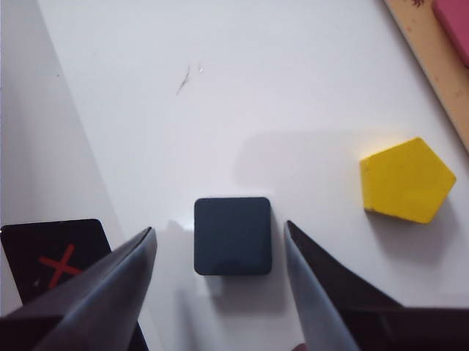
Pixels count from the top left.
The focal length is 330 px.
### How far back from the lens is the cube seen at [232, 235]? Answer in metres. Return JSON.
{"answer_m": 0.138}

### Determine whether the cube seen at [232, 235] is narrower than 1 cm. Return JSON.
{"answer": false}

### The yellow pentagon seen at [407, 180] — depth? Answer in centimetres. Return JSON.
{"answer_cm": 13.5}

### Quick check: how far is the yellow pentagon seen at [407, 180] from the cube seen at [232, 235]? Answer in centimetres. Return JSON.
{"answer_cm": 7.4}

